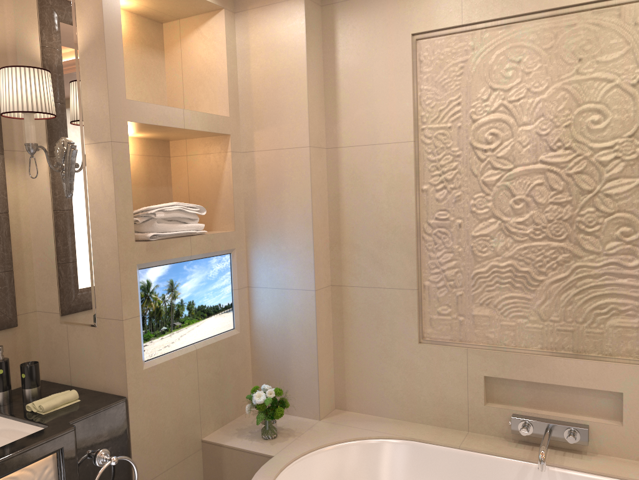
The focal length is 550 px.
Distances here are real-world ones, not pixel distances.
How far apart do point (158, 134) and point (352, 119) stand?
0.86 m

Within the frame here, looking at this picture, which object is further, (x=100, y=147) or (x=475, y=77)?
(x=475, y=77)

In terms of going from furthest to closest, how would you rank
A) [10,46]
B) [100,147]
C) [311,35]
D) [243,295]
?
[243,295]
[311,35]
[10,46]
[100,147]

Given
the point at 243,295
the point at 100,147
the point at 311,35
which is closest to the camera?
the point at 100,147

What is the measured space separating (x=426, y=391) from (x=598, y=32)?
62.0 inches

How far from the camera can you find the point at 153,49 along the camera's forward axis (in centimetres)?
263

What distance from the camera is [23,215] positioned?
2185 millimetres

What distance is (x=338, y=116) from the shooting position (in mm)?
2521

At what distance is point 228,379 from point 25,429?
90 centimetres

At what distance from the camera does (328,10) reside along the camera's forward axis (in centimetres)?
250

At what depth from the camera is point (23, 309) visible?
2.19 meters

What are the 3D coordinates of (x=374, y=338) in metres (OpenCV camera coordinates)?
(0.25, 0.45, 2.53)

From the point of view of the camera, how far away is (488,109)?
2.23 meters

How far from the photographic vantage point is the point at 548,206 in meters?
2.16

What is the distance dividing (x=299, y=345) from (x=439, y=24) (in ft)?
4.98

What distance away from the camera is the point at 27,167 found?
7.18ft

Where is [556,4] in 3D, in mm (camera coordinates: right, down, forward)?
(879, -875, 2055)

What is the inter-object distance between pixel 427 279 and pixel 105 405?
1.37 meters

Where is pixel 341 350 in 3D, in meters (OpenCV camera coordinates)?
(0.10, 0.52, 2.62)

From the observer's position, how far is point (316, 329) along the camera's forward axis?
250cm

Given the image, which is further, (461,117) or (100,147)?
(461,117)

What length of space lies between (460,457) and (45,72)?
6.93 ft

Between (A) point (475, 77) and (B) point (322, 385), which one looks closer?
(A) point (475, 77)
